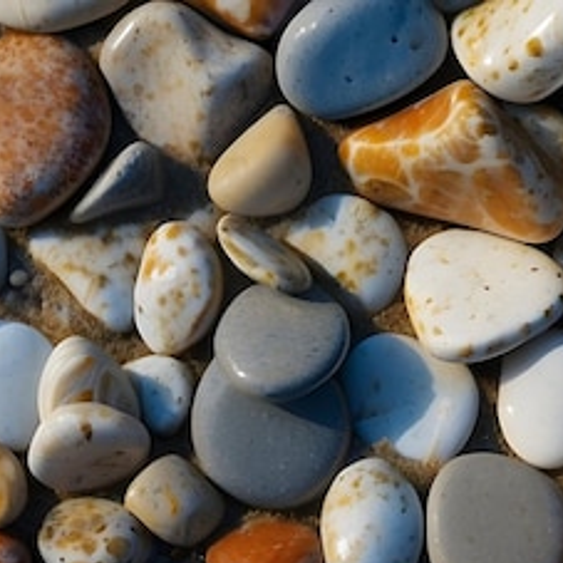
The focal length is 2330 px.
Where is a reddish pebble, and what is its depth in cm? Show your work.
Location: (28, 125)
Edges: (1, 221), (50, 35)
Span in pixels = √((50 - 1)² + (221 - 35)²) = 192 px
Real span ≈ 4.1 cm
Distance = focal length × real span / span in pixels = 2330 × 4.1 / 192 = 49.8 cm
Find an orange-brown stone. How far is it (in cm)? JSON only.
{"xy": [469, 164], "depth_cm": 48.1}
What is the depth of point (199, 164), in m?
0.502
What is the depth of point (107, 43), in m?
0.498
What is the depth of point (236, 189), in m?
0.492
